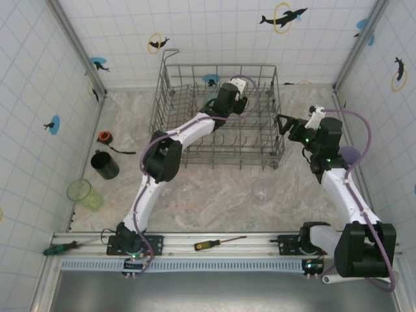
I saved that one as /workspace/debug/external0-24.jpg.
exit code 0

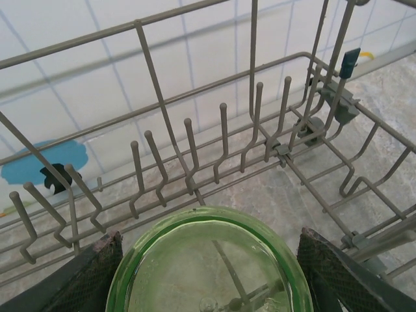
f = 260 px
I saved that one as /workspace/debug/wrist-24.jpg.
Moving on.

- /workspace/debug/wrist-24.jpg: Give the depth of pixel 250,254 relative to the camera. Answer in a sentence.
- Its depth is about 90 millimetres.
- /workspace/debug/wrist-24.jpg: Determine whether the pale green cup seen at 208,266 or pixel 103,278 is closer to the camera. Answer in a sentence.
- It looks like pixel 103,278 is nearer.
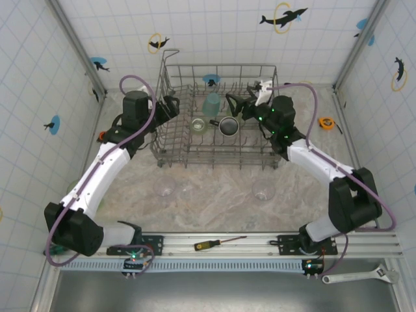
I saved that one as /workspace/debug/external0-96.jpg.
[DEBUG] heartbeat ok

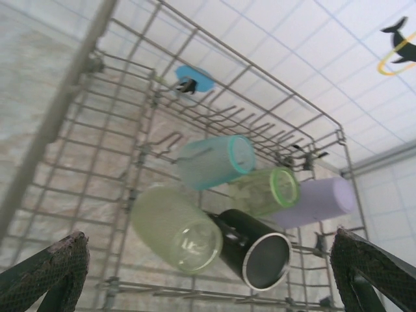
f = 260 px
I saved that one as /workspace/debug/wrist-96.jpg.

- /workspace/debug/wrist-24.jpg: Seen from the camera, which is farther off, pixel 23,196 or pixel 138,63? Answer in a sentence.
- I'd go with pixel 23,196.
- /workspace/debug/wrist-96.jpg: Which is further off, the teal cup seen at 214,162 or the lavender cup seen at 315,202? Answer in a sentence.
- The lavender cup is the more distant one.
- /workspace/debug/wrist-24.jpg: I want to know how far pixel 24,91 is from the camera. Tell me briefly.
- 230 millimetres or so.
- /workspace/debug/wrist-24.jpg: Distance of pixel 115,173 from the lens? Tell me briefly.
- Around 323 millimetres.
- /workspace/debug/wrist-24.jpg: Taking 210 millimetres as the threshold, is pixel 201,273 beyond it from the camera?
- No.
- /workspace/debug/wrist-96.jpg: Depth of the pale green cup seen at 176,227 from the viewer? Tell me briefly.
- About 252 millimetres from the camera.
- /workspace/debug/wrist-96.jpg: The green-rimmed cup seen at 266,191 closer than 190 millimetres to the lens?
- No.
